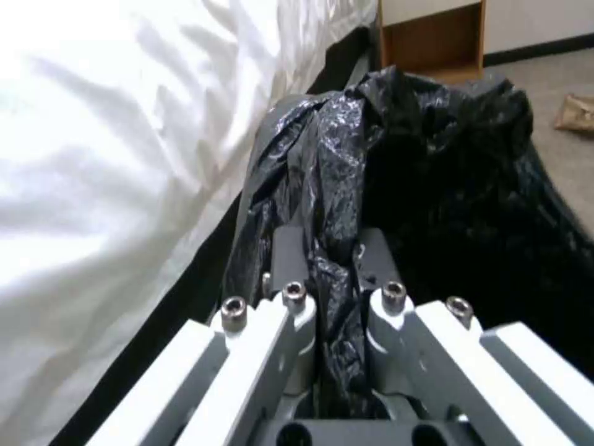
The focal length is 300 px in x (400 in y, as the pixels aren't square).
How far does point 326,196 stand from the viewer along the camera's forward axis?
114 mm

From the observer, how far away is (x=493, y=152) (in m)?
0.186

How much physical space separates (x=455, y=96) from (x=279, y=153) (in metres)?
0.107

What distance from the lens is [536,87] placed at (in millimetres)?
1202

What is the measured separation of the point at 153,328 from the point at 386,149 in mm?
320

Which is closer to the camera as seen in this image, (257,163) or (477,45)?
(257,163)

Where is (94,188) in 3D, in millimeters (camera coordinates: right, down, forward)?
(-164, -20, 244)

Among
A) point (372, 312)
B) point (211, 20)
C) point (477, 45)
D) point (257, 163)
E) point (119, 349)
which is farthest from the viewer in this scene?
point (477, 45)

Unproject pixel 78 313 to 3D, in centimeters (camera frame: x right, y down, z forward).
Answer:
(-17.4, 5.5, 23.9)

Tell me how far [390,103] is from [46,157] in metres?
0.236

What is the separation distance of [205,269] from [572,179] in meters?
0.927

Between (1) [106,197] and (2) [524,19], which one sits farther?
(2) [524,19]

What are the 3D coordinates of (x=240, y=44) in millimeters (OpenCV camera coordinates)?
(-80, -190, 430)

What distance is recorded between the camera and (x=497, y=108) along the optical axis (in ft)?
0.597

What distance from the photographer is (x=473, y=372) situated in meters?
0.064

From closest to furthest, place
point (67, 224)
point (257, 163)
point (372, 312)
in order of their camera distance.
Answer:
point (372, 312) → point (257, 163) → point (67, 224)

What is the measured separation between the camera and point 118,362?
1.027ft

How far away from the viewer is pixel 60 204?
222 mm

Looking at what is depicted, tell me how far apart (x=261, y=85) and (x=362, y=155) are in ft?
1.233

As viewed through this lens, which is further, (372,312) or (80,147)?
(80,147)

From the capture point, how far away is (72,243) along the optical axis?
8.96 inches

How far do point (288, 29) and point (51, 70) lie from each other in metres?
0.412

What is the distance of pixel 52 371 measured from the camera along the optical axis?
230 millimetres
